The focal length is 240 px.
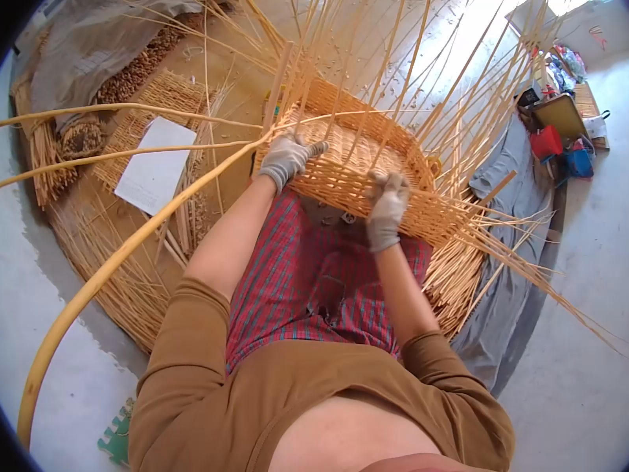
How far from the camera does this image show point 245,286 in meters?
0.481

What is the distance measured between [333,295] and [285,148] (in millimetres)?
403

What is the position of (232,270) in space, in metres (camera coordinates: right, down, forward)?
(-0.118, 0.049, 0.330)

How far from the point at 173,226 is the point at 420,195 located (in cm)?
79.8

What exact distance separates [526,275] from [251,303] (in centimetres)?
76.3

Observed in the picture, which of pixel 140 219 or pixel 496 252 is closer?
pixel 496 252

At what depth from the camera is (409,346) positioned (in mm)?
372

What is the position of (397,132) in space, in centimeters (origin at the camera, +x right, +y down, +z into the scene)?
(34.7, -44.3, 92.2)

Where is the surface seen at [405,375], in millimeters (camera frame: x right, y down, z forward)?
(106, 168, 241)

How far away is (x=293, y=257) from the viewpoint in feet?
1.688

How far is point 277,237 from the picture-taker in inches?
19.35

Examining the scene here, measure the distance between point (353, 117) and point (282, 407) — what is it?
960 mm

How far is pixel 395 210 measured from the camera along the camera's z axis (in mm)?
442

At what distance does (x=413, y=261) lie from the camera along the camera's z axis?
0.559 m

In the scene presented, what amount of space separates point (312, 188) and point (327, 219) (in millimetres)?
390

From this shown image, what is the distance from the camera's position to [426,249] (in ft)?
1.889

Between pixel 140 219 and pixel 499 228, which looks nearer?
pixel 140 219

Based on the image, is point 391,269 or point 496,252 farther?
point 496,252

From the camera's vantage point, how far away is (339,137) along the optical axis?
31.52 inches

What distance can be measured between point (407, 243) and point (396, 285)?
8.80 inches

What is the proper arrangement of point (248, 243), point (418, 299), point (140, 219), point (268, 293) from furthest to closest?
1. point (140, 219)
2. point (268, 293)
3. point (418, 299)
4. point (248, 243)

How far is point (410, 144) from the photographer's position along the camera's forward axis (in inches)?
36.01

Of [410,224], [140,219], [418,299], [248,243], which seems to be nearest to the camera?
[248,243]
